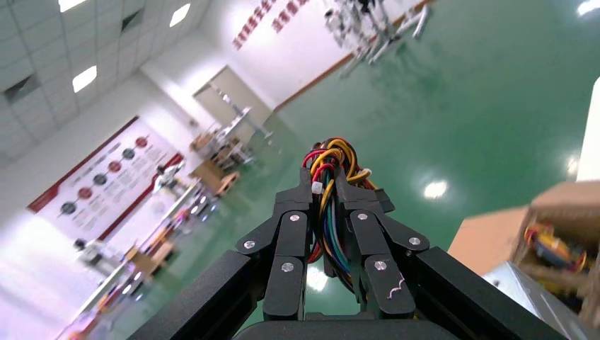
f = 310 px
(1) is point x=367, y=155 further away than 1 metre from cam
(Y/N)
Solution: Y
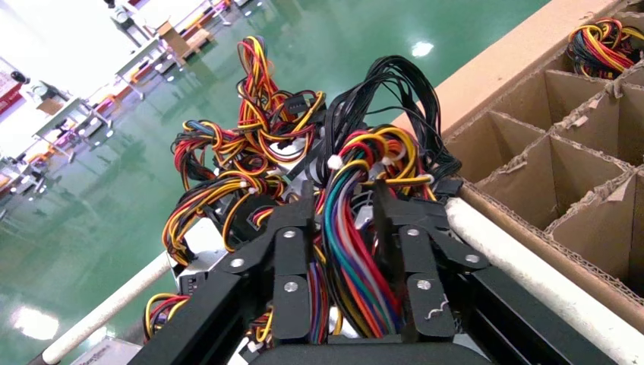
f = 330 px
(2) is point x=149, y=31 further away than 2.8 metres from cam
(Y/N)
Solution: Y
